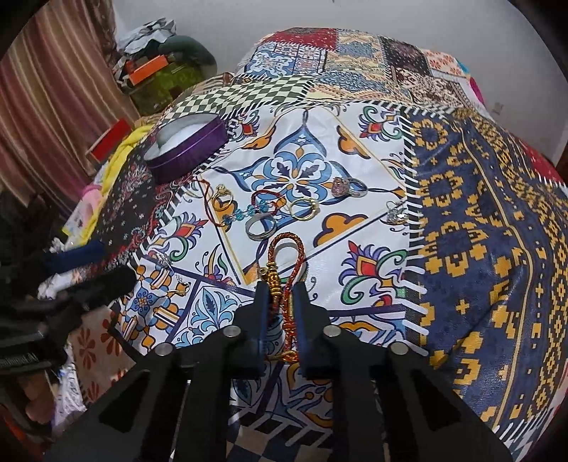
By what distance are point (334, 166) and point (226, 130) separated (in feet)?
0.490

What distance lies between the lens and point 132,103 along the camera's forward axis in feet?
4.006

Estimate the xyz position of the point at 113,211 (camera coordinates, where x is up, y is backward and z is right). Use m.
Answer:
(0.037, -0.269, -0.252)

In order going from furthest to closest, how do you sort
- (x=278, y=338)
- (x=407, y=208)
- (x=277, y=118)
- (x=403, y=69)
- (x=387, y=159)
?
(x=403, y=69) > (x=277, y=118) > (x=387, y=159) > (x=407, y=208) > (x=278, y=338)

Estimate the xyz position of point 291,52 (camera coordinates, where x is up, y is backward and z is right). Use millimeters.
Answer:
(525, -470, 43)

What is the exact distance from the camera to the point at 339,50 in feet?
1.519

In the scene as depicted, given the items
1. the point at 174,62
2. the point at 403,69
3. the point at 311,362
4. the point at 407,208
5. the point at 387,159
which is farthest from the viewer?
the point at 174,62

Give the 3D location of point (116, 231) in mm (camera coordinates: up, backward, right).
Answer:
(3, -180, -163)

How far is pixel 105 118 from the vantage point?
1.129 meters

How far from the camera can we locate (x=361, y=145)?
0.577 ft

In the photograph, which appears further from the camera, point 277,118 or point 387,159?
point 277,118

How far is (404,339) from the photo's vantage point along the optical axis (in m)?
0.083

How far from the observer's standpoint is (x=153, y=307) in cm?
12.8

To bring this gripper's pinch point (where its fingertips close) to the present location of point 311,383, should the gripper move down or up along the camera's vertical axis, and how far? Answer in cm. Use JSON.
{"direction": "down", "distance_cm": 3.5}

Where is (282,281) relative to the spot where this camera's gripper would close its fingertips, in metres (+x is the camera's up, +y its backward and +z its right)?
(0.009, 0.002, 0.002)

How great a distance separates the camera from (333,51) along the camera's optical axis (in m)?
0.467

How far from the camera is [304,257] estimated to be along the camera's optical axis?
0.443 feet

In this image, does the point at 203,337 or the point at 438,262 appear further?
the point at 203,337

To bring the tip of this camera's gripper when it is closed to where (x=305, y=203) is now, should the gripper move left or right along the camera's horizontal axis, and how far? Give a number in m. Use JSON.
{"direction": "right", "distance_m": 0.021}

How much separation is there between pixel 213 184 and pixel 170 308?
115mm

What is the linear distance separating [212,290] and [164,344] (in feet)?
0.221

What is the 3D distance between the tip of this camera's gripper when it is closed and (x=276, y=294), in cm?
1.0

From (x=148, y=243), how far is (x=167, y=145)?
0.139 m

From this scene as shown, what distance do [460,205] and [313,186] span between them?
0.117m

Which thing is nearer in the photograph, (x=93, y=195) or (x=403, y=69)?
(x=403, y=69)

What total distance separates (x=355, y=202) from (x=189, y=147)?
0.557 feet

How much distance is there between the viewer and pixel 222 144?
0.766ft
